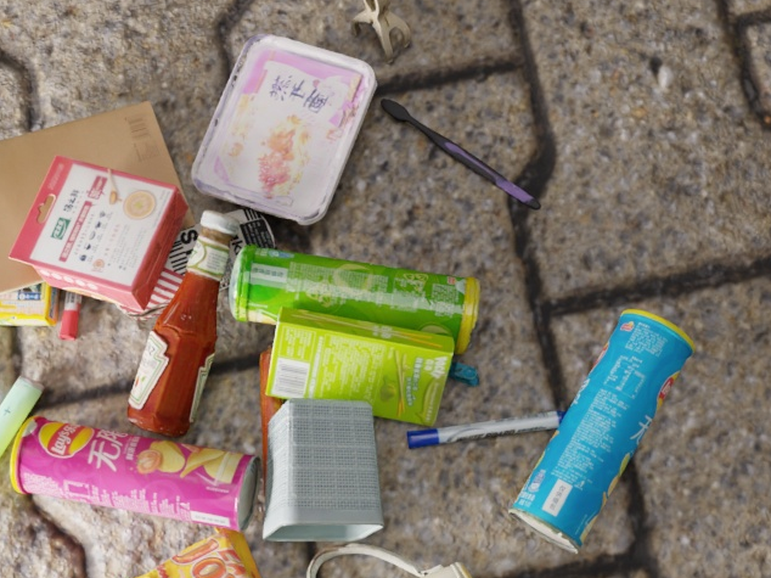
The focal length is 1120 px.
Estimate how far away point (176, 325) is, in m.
0.98
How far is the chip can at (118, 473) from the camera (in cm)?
99.4
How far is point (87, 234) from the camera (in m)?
1.01
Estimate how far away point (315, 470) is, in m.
0.92
